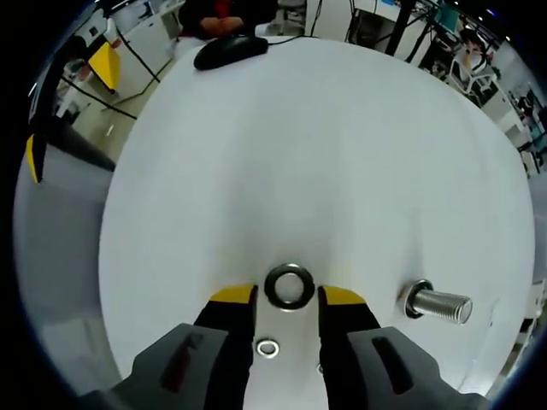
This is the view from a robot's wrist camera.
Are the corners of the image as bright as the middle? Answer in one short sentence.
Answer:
No, the corners are dark while the middle is bright.
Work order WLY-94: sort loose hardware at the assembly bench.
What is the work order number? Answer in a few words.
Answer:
WLY-94
From the camera, how far is the white table at pixel <283, 153>? Give it in centimetres. No need to be exact. Write numbers in words.
Answer:
fifteen centimetres
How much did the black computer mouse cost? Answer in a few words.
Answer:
Can't tell from the photo.
The small washer at pixel <267, 347> — depth? Give it in centimetres. No need to be exact. Write numbers in words.
Answer:
eleven centimetres
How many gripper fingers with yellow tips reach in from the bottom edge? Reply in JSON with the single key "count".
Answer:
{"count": 2}
